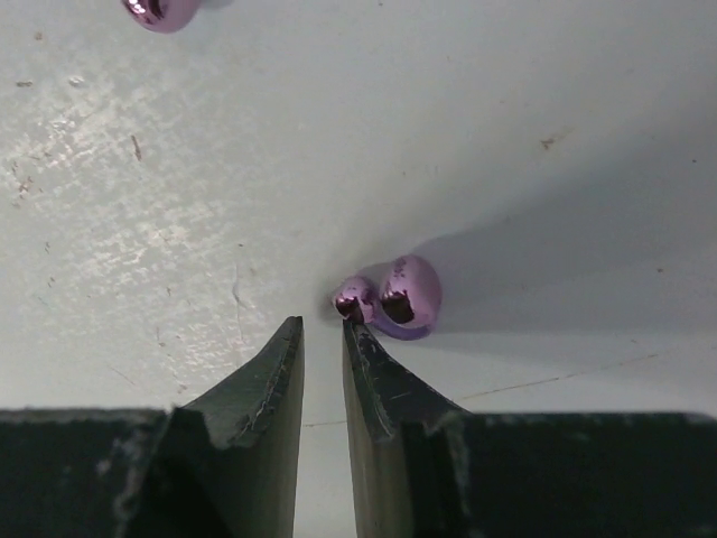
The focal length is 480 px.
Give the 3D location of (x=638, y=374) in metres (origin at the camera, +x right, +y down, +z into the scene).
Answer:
(0.074, 0.028, 0.133)

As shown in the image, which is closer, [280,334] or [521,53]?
[521,53]

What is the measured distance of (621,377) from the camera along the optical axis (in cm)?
13.6

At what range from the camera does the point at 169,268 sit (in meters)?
0.159

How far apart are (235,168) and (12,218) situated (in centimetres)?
10.0

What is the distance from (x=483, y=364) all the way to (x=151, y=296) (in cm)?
11.6

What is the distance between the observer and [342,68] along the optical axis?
106mm

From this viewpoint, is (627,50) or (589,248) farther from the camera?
(589,248)

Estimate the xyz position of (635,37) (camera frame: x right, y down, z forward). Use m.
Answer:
(0.050, -0.042, 0.090)

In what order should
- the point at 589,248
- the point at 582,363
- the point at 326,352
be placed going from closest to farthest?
the point at 589,248 → the point at 582,363 → the point at 326,352

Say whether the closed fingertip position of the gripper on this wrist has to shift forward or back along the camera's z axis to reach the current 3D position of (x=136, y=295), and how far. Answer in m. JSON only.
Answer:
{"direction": "forward", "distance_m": 0.024}

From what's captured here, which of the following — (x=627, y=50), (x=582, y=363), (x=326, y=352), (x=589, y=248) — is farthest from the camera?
(x=326, y=352)

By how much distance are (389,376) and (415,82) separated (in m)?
0.062

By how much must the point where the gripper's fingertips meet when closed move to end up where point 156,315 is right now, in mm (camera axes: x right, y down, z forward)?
(-65, 0, 27)

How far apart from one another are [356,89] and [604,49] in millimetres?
49

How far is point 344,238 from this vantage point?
0.133m

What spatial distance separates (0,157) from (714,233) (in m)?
0.200

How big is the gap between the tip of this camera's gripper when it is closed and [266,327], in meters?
0.025

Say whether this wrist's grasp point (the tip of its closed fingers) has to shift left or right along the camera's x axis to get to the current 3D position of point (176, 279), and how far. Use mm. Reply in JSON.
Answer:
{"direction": "left", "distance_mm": 51}

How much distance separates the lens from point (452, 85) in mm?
103

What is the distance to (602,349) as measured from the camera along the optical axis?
0.132m

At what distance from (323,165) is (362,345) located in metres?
0.046

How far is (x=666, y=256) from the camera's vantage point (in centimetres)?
11.2

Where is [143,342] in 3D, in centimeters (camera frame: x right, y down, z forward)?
(-8.7, 3.0, 18.8)

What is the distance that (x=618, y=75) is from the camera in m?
0.094

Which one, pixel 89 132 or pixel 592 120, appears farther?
pixel 89 132

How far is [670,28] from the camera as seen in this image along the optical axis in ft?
0.289
